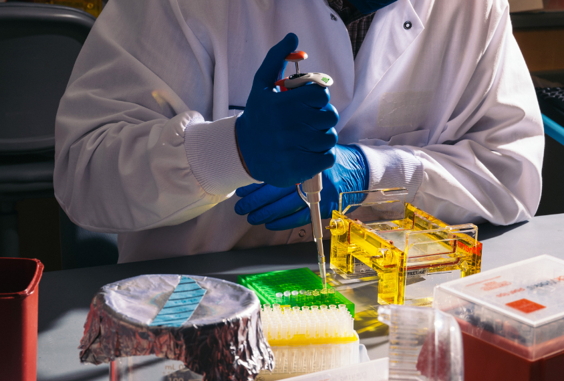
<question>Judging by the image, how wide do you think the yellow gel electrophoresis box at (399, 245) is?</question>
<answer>about 17.1 centimetres</answer>
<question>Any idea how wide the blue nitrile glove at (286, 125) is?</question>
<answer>about 11.8 centimetres</answer>
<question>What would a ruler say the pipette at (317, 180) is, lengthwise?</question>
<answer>about 26.0 centimetres</answer>
